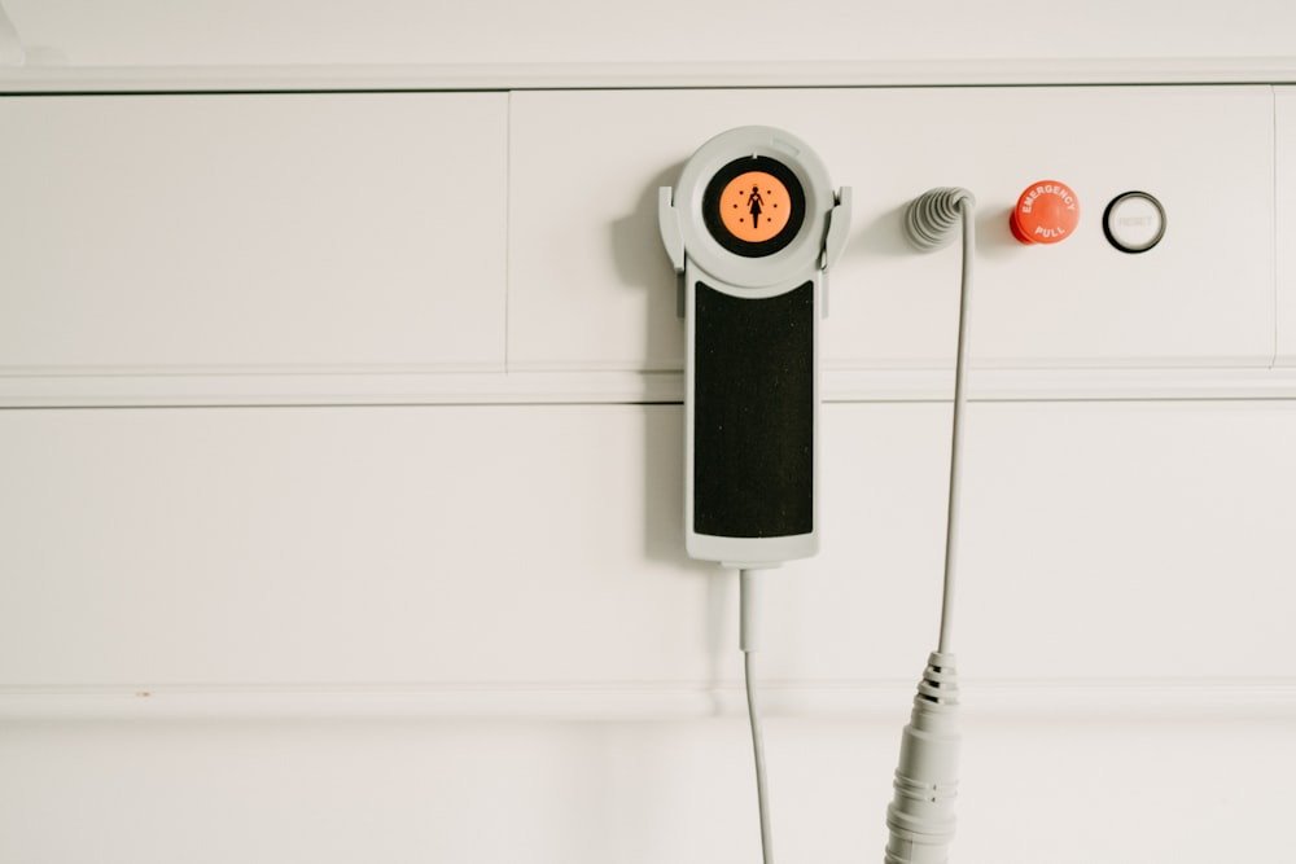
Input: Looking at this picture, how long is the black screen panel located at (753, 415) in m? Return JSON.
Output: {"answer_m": 0.096}
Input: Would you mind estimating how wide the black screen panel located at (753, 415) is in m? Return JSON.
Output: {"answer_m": 0.049}
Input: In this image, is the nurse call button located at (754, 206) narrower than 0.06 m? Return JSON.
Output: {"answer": true}
